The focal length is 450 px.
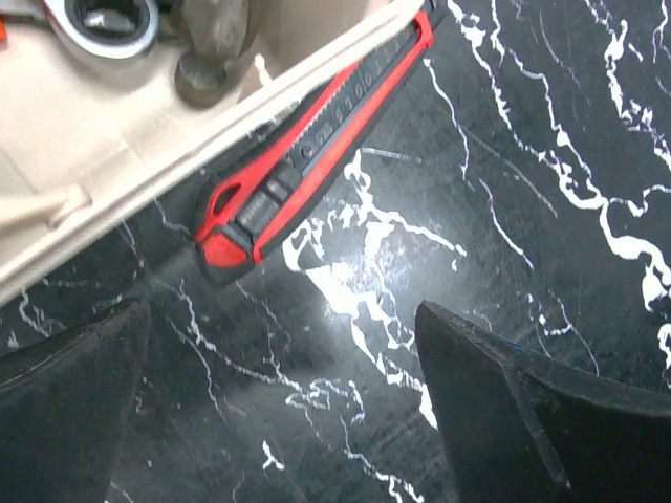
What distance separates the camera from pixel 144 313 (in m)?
0.144

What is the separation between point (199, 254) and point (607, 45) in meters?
0.234

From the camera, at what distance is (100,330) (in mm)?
107

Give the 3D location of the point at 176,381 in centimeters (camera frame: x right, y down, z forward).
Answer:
(-7.0, 5.8, 19.3)

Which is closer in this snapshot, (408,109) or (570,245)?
(408,109)

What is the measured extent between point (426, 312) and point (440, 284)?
8.4cm

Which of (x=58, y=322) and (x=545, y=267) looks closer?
(x=58, y=322)

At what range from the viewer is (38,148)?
0.170 meters

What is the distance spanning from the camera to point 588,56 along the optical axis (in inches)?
9.73

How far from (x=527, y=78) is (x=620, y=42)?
2.31 inches

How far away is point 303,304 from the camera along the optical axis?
0.208m

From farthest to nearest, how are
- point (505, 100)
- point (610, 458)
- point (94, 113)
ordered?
1. point (505, 100)
2. point (94, 113)
3. point (610, 458)

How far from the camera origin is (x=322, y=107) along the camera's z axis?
194mm

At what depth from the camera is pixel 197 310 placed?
195mm

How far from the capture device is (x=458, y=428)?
0.117 m

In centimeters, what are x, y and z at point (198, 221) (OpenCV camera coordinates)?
(-5.9, -1.3, 18.9)

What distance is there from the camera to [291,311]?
207 mm

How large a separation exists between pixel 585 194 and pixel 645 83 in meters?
0.069

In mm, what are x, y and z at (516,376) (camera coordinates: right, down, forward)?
(34, 24, 90)

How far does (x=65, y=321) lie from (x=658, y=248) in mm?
303

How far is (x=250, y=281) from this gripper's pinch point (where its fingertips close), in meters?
0.057

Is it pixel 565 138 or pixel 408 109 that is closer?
pixel 408 109

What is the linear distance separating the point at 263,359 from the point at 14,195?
4.93 inches

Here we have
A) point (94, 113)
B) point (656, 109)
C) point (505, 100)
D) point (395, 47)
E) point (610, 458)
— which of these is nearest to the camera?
point (610, 458)

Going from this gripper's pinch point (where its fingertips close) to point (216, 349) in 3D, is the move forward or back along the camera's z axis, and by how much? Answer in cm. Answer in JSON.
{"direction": "forward", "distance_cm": 5.0}

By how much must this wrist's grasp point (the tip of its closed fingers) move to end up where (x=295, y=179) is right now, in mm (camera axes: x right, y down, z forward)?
(1, -49, 39)

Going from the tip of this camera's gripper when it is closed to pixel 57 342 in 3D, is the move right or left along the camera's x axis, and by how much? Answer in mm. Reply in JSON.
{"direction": "left", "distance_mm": 45}
